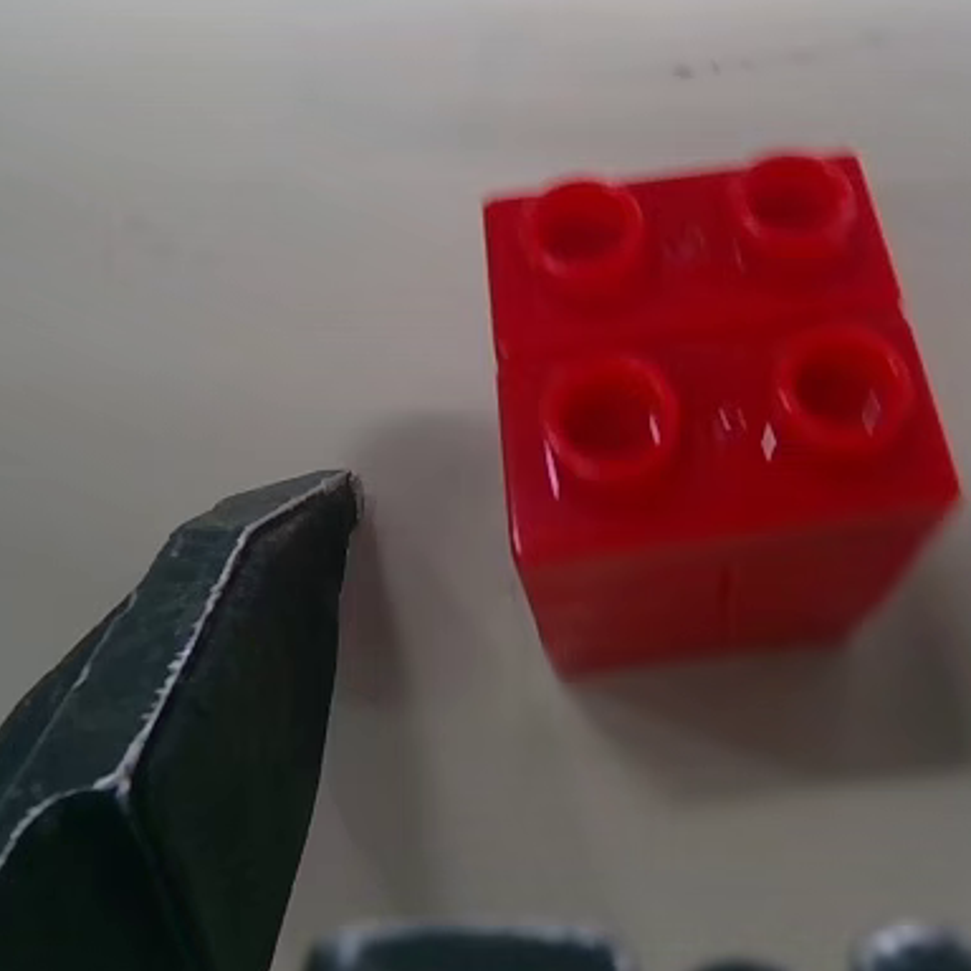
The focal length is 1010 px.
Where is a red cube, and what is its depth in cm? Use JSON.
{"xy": [729, 461], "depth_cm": 7.8}
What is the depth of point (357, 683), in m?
0.10
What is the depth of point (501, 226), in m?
0.09
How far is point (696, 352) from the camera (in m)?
0.08
